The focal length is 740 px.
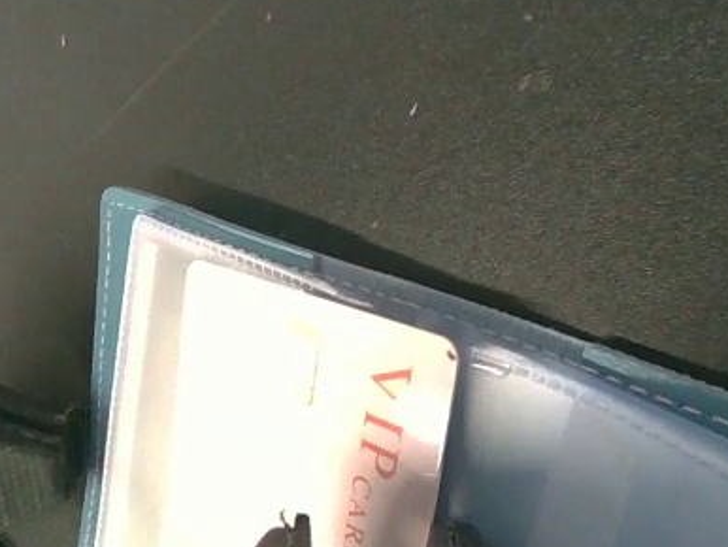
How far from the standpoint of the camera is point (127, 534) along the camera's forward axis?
0.140 metres

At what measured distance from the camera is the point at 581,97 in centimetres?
9.0

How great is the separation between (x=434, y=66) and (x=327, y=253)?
0.033 metres

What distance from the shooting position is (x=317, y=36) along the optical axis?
0.121 metres

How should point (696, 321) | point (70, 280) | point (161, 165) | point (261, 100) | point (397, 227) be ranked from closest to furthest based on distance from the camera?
point (696, 321), point (397, 227), point (261, 100), point (161, 165), point (70, 280)

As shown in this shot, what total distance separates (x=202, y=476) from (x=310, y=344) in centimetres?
3.5

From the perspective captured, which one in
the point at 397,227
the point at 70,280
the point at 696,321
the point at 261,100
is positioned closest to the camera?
the point at 696,321

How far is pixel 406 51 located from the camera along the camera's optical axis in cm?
10.9

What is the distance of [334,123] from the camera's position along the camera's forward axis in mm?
119

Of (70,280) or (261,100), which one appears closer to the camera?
(261,100)

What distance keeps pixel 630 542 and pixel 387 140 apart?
0.064 metres

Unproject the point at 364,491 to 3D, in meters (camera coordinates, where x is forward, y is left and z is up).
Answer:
(0.102, 0.000, -0.030)

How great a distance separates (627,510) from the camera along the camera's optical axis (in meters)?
0.082

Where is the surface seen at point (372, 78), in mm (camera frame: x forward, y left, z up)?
(113, -1, 29)

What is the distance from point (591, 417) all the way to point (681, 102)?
3.7cm

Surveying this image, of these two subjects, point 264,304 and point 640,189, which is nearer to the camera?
point 640,189

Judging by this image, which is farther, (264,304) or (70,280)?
(70,280)

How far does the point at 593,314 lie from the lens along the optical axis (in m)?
0.089

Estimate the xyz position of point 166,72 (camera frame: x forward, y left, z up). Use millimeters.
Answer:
(150, 40, 41)

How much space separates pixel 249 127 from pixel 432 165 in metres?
0.042

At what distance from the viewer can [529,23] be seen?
0.095 metres

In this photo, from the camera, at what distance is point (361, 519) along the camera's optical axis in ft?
0.335
